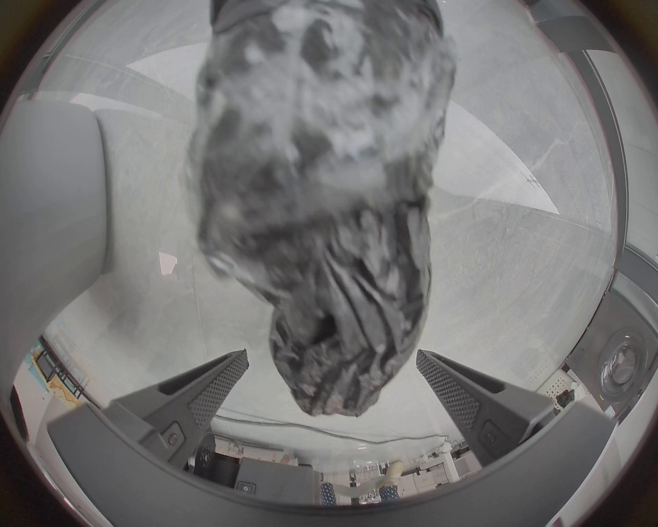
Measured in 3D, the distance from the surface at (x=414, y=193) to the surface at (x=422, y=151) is 2.7 cm.
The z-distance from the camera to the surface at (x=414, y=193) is 9.6 cm.
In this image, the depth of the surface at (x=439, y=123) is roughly 8.0 cm.
